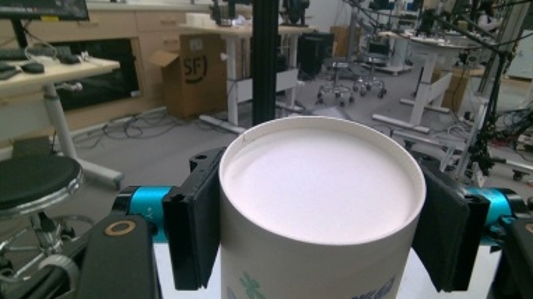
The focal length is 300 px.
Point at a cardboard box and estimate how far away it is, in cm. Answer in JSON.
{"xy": [193, 66], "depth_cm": 235.2}
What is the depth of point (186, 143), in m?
2.140
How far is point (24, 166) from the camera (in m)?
0.955
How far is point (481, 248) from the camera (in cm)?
42.8
